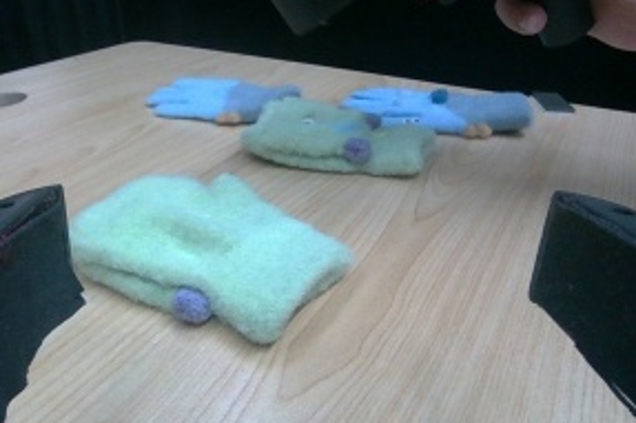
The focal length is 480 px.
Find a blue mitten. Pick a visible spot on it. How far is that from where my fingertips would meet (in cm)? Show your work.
Where the fingertips would meet: at (297, 222), depth ≈ 11.4 cm
Blue mitten: at (457, 114), depth ≈ 35.0 cm
Forward = object depth - fingertip depth = 35.0 - 11.4 = 23.6 cm
Right of the fingertips ≈ 13.7 cm
Down from the fingertips ≈ -6.4 cm
Total distance = √(forward² + right² + down²) = √(23.6² + 13.7² + (-6.4)²) = 28.0 cm
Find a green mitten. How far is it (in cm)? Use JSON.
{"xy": [182, 242], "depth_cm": 20.6}
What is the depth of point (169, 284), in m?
0.189
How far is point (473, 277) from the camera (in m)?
0.207
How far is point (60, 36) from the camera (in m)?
2.019
